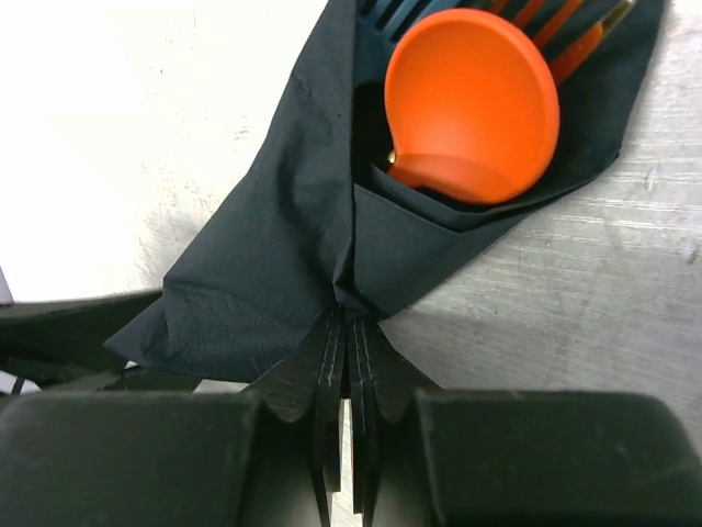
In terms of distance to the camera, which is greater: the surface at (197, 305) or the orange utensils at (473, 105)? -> The surface at (197, 305).
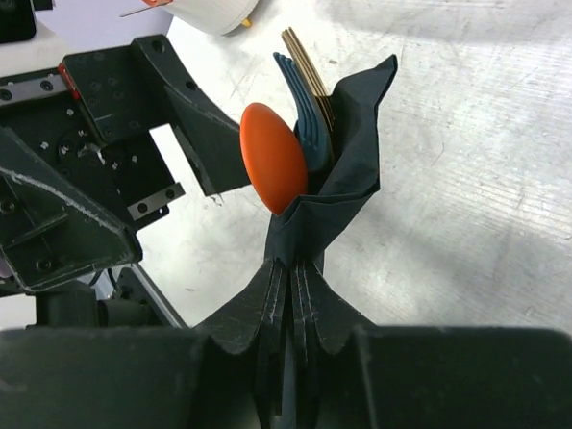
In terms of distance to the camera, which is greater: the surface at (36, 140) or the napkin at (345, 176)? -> The surface at (36, 140).
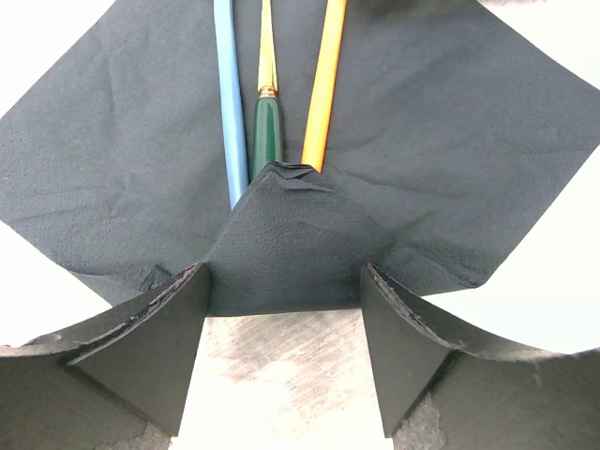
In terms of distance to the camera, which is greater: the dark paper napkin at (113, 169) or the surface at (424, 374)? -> The dark paper napkin at (113, 169).
